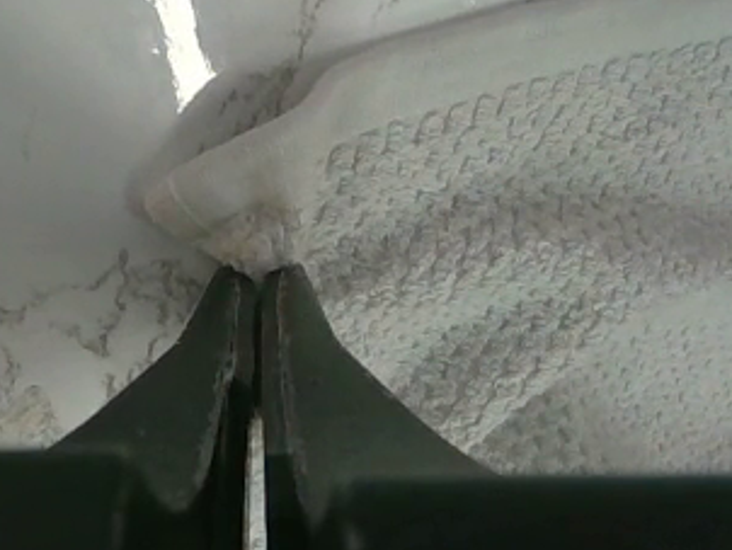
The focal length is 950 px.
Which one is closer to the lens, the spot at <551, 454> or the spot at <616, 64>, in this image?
spot at <616, 64>

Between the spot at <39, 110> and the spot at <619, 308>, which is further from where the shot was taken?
spot at <619, 308>

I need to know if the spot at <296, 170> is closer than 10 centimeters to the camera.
no

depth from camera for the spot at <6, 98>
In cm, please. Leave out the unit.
11.6

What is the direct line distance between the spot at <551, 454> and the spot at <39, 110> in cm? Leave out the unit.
13.6

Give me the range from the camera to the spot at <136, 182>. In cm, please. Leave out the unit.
13.3

